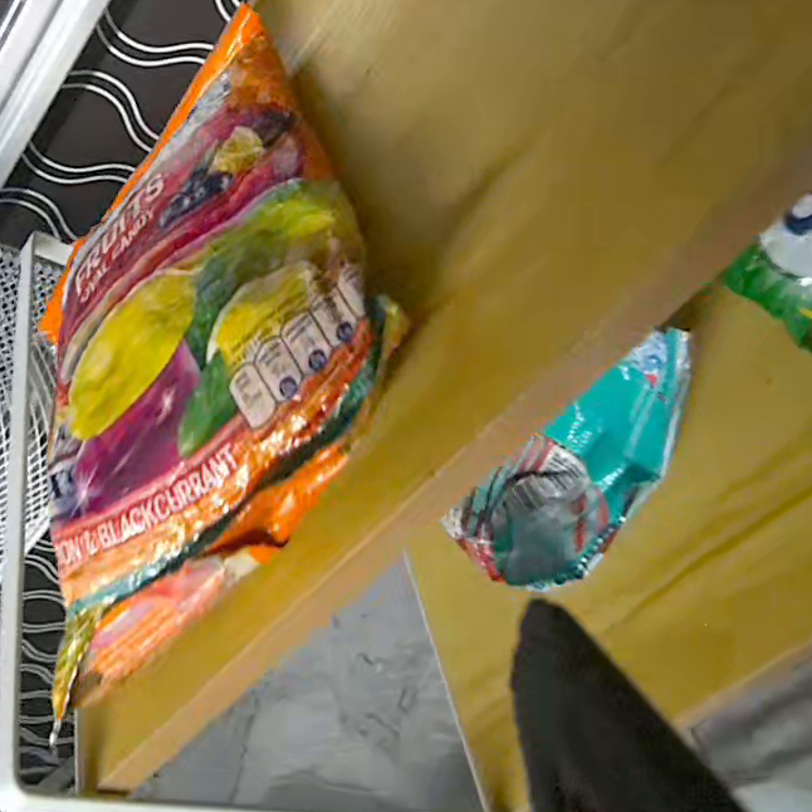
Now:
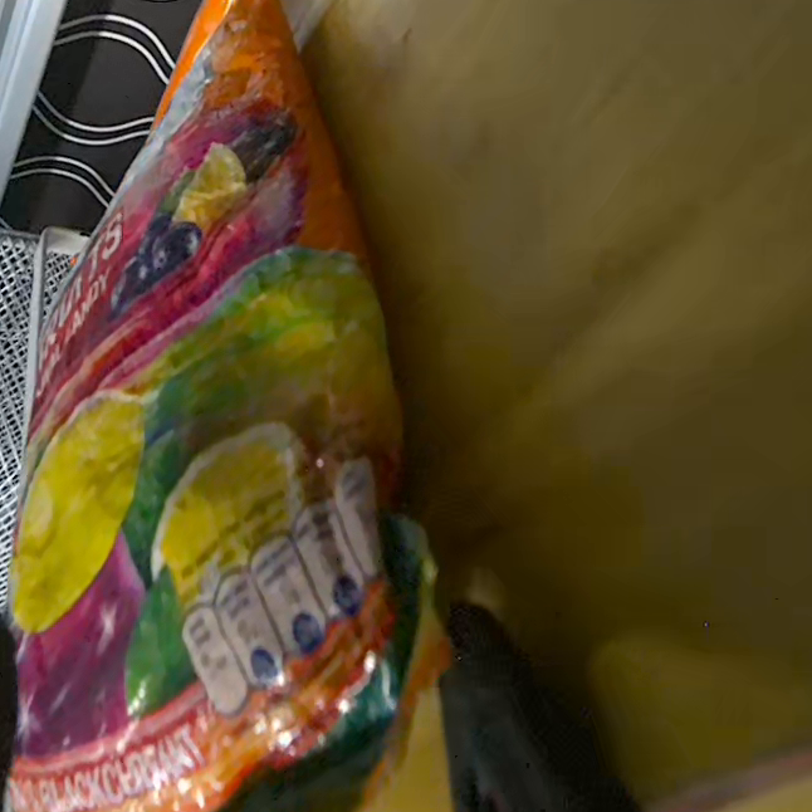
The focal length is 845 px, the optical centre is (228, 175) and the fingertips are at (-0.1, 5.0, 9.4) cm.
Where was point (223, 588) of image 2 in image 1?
[261, 351]
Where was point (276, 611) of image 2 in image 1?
[297, 353]
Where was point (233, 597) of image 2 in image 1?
[268, 354]
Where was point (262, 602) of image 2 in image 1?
[288, 351]
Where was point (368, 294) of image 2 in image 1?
[348, 204]
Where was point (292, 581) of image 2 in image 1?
[309, 334]
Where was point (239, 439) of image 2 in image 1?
[269, 276]
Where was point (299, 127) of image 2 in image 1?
[297, 119]
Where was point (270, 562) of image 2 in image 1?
[295, 327]
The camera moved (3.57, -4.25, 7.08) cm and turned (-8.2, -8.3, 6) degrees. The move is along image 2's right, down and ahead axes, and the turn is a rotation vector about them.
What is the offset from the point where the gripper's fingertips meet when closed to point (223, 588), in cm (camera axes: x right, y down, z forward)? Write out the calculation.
Match in image 1: (261, 351)
Lens distortion: small
With the camera's turn undone = (261, 351) rotated by (8.2, 8.3, -6) degrees = (395, 219)
Disparity in y = 219 - 588 = -369 px
Pixels from centre = 219 - 175 = 44 px
Depth = (focal length · move down - pixels from centre · move ahead) / disparity = (845 · (-4.25) - 44 · 7.08) / (-369) = (-3591.25 - 311.52) / (-369) = -3902.77 / (-369) = 10.6 cm
Right of the camera ≈ -0.1 cm
Down from the camera ≈ 4.9 cm
From the fingertips = (right, down, depth) - fingertips = (-0.1, 4.9, 10.6) - (-0.1, 5.0, 9.4) = (0.0, -0.1, 1.2) cm
Between the fingers? maybe
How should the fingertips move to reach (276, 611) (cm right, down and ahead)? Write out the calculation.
Match in image 1: (297, 353)
Lens distortion: small
With the camera's turn undone = (297, 353) rotated by (8.2, 8.3, -6) degrees = (432, 218)
Disparity in y = 218 - 611 = -393 px
Pixels from centre = 218 - 175 = 43 px
Depth = (focal length · move down - pixels from centre · move ahead) / disparity = (845 · (-4.25) - 43 · 7.08) / (-393) = (-3591.25 - 304.44) / (-393) = -3895.69 / (-393) = 9.9 cm
Right of the camera ≈ 0.6 cm
Down from the camera ≈ 4.8 cm
From the fingertips = (right, down, depth) - fingertips = (0.6, 4.8, 9.9) - (-0.1, 5.0, 9.4) = (0.7, -0.2, 0.5) cm
Between the fingers? maybe
